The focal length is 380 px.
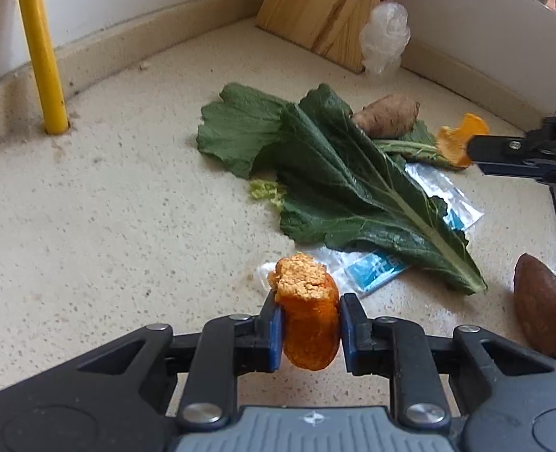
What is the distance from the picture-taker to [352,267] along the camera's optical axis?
20.7 centimetres

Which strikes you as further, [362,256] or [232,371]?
[362,256]

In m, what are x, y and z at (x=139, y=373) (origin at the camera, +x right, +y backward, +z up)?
(-0.030, -0.073, -0.031)

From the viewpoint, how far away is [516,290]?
0.689ft

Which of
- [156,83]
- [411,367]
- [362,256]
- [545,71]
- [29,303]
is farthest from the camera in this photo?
[545,71]

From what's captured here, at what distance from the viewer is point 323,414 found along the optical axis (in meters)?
0.061

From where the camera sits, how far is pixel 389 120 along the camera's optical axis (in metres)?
0.284

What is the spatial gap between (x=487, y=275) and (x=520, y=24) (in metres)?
0.341

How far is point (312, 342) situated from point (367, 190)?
13.6 centimetres

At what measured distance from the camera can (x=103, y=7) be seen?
25.7cm

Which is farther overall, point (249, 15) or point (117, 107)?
point (249, 15)

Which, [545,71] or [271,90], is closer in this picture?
[271,90]

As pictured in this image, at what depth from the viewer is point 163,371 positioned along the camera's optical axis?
0.084 meters

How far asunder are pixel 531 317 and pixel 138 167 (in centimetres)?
26.2

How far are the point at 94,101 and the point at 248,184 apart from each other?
0.148m

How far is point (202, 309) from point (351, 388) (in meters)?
0.079

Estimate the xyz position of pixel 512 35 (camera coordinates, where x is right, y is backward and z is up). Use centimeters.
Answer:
(28.7, -36.1, 23.6)

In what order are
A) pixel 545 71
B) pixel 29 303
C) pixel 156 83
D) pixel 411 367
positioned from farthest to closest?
pixel 545 71 → pixel 156 83 → pixel 29 303 → pixel 411 367

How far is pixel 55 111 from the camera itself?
0.729 feet

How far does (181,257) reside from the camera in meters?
0.193

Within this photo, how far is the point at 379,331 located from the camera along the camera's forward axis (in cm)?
9.7

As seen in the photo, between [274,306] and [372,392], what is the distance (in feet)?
0.277

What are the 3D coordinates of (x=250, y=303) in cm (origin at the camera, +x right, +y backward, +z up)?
(-1.4, -18.5, -3.8)
